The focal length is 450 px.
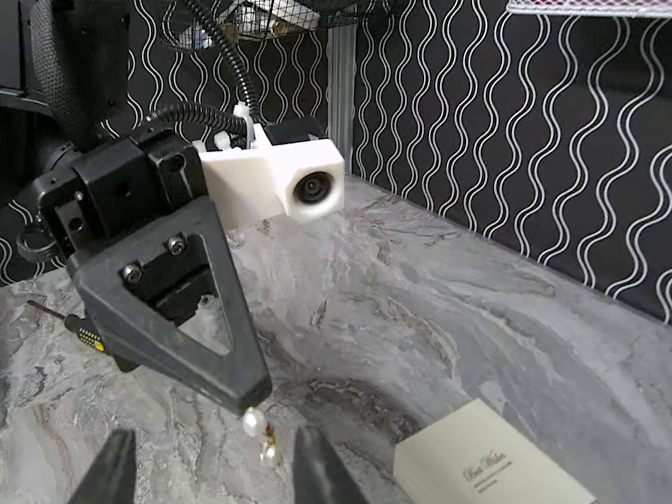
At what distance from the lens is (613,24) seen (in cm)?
56.7

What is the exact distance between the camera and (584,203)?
25.82 inches

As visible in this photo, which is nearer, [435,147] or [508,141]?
[508,141]

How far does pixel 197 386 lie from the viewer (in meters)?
0.169

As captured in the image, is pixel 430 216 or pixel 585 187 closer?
pixel 585 187

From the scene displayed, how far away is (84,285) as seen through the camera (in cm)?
17.0

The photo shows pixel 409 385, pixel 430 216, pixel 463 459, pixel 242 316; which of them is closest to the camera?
pixel 242 316

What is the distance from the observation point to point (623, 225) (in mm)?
633

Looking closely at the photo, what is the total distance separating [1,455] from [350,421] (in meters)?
0.332

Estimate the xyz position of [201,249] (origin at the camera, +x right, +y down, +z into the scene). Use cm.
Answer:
(-6.3, -0.1, 20.0)

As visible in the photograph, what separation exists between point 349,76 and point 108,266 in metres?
0.783

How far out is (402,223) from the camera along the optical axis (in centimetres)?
77.2

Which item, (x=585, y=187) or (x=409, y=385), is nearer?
(x=409, y=385)

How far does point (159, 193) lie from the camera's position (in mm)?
199

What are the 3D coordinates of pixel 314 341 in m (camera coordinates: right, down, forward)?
(-0.030, 0.094, 0.540)

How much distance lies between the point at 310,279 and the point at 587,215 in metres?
0.352

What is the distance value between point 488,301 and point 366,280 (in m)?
0.144

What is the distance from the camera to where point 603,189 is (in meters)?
0.635

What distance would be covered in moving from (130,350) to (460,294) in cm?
51.3

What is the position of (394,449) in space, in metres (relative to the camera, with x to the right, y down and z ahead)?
(0.044, 0.159, 0.439)

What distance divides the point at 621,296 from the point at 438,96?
0.345 meters

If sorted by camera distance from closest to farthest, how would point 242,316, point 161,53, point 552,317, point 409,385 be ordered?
1. point 242,316
2. point 409,385
3. point 552,317
4. point 161,53

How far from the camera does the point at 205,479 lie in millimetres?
390
